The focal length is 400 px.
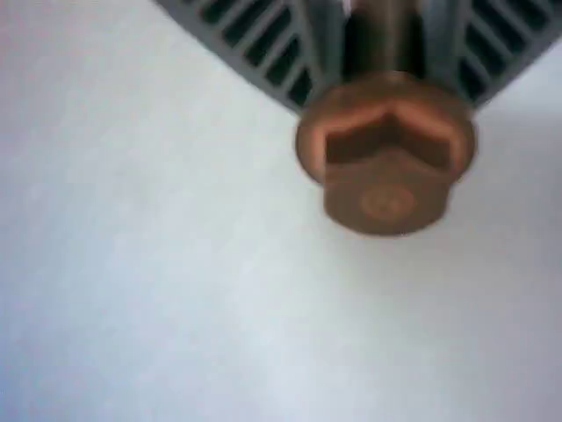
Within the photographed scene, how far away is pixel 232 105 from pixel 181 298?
8.3cm

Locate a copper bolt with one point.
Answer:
(386,167)

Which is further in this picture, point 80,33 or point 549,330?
point 549,330

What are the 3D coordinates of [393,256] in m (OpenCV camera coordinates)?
(0.044, 0.018, 0.144)

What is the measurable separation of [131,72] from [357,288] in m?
0.108

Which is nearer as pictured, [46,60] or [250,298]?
[46,60]

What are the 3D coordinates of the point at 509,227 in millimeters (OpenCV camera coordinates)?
(81, 7, 137)

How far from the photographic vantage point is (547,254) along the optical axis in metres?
0.145

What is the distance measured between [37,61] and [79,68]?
10 millimetres

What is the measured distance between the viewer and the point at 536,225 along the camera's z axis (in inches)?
5.38

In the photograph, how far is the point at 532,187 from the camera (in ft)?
0.417

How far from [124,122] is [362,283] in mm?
101

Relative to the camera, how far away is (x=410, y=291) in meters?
0.156

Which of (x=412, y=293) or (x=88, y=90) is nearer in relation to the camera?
(x=88, y=90)

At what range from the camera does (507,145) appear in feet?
0.386

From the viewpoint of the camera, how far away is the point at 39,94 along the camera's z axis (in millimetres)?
106

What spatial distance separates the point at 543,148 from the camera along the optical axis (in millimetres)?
118

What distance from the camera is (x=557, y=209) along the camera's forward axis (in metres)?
0.133
